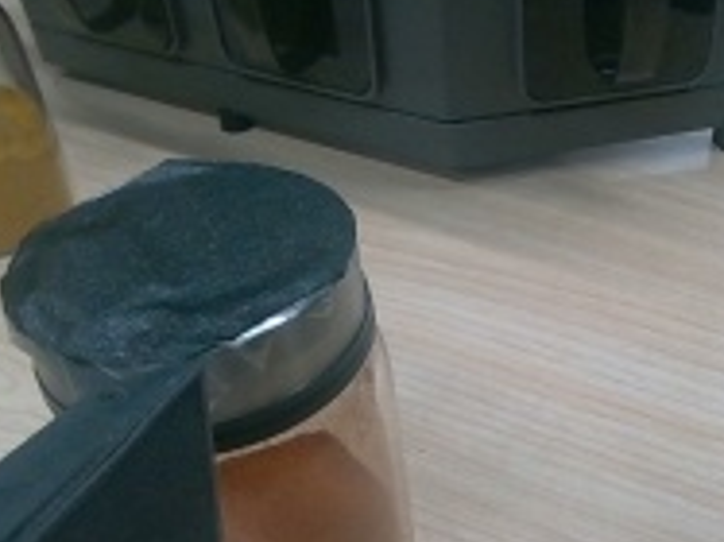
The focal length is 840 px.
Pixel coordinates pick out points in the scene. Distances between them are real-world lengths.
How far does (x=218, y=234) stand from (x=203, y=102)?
0.278m

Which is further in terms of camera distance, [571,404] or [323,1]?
[323,1]

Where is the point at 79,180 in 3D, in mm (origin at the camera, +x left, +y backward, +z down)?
(114, -377, -36)

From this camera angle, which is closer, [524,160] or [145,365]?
[145,365]

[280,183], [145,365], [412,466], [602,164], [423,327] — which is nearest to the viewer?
[145,365]

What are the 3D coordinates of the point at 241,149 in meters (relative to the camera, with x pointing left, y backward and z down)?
(0.050, -0.388, -0.052)

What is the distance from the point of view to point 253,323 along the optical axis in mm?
112

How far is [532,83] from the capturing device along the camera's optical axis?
0.303m

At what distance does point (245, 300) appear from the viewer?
0.375 feet

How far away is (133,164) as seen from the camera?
390 mm

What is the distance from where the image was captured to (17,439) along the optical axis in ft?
0.797

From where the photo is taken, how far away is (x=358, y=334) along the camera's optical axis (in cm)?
12.5

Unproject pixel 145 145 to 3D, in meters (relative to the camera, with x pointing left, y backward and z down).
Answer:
(0.094, -0.403, -0.055)

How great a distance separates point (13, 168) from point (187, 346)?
219 mm

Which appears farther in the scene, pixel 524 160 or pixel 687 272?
pixel 524 160

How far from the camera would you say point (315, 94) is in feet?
1.126

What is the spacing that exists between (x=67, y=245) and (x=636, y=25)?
21.4 centimetres

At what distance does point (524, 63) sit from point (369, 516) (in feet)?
0.660

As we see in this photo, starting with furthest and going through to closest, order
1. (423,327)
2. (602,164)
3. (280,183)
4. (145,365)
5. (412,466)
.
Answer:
1. (602,164)
2. (423,327)
3. (412,466)
4. (280,183)
5. (145,365)

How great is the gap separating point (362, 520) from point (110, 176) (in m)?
0.275

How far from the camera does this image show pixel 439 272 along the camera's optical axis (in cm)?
29.0

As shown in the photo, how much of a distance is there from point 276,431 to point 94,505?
1.98 inches

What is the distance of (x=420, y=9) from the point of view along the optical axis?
28.9 cm
